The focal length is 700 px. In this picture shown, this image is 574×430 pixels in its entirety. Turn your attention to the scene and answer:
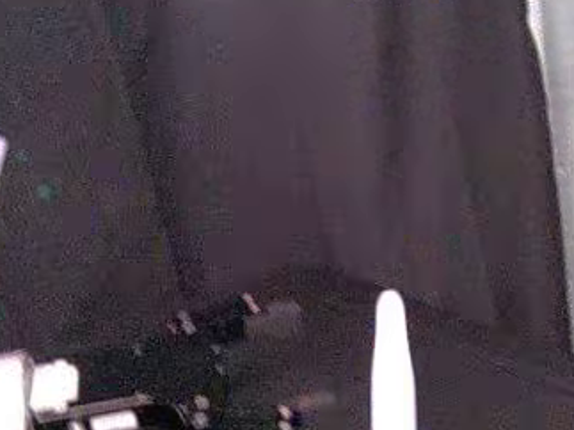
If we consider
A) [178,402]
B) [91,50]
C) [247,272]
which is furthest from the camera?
[247,272]

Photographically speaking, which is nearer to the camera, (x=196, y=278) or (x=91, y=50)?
(x=91, y=50)

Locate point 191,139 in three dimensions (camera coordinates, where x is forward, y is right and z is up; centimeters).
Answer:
(85.2, -11.3, 9.1)

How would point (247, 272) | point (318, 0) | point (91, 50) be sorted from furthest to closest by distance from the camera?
point (247, 272)
point (318, 0)
point (91, 50)

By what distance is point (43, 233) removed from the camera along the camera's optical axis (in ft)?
2.66

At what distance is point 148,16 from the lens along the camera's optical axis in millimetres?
802

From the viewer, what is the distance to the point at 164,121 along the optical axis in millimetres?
837

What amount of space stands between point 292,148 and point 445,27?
244 millimetres

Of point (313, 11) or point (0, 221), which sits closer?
point (0, 221)

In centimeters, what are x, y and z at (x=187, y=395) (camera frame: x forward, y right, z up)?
(37.2, -5.1, -9.4)

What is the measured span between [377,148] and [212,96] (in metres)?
0.22

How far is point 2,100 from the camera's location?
2.496ft

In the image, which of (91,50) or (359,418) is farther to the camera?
(91,50)

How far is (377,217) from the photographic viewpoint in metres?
0.92

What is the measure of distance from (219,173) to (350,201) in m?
0.17

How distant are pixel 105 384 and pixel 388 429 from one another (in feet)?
0.88

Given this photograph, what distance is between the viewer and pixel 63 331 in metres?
0.84

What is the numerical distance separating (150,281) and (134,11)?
1.043ft

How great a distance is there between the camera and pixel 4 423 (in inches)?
14.04

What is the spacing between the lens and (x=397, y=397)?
147mm

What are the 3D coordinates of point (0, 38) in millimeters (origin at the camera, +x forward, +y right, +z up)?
(747, -295, 183)

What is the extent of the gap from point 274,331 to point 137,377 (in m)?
0.09

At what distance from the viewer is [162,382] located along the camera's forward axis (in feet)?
1.25
